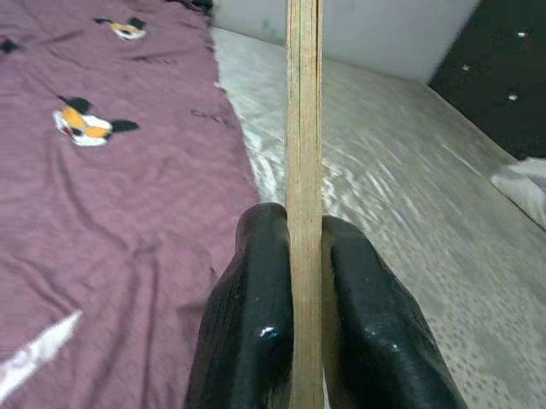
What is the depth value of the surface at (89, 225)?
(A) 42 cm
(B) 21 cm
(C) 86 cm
A
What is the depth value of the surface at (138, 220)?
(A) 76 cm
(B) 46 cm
B
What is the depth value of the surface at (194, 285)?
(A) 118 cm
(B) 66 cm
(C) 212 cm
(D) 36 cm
D
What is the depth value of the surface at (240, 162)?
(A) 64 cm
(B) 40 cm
A
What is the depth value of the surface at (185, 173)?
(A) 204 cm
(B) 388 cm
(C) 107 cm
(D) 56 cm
D
